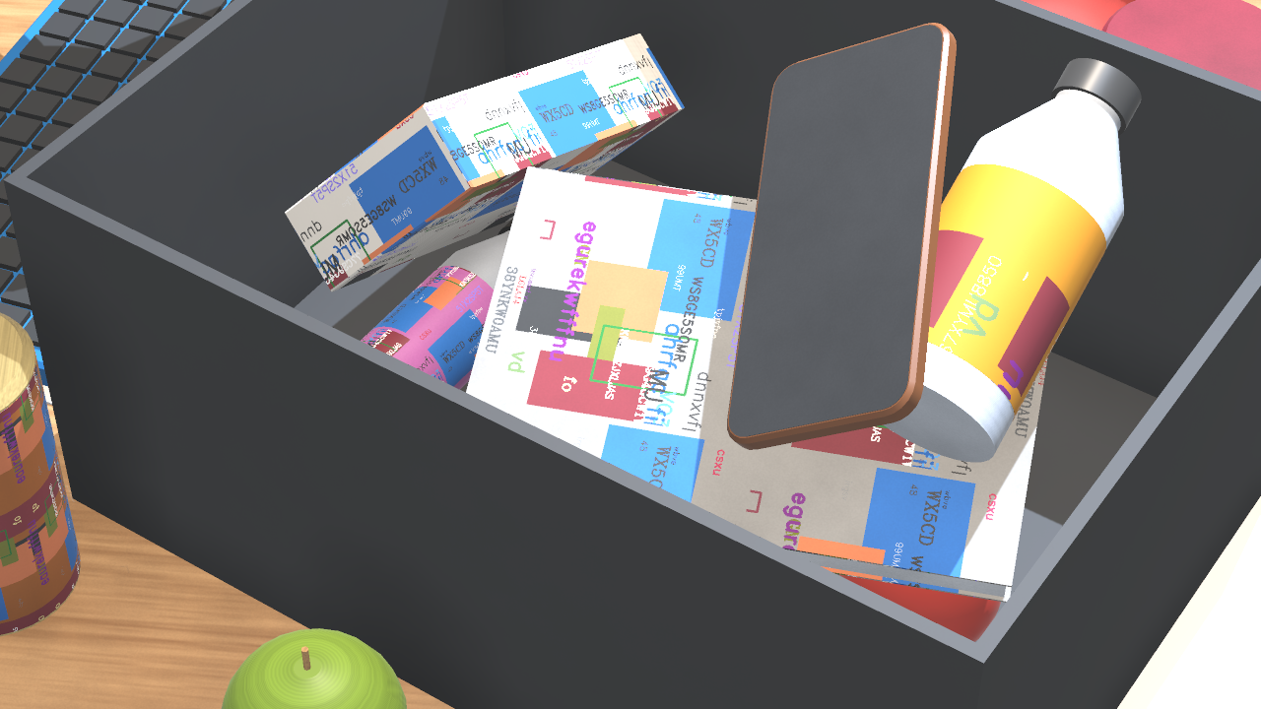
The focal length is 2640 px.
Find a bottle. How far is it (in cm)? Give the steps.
Position in the image: (1019, 257)
Opposite edges: (908, 439), (1110, 66)
Span in the image = sqrt((1110 - 908)^2 + (439 - 66)^2) = 424 px
Actual span ≈ 15.4 cm
Distance from the camera = focal length * actual span / span in the image = 2640 * 15.4 / 424 = 95.9 cm
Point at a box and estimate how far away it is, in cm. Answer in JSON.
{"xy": [479, 158], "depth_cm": 101.1}
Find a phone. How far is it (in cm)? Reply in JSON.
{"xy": [844, 241], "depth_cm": 93.5}
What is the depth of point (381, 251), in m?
1.03
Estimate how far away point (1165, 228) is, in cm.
105.1
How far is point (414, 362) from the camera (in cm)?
106.9
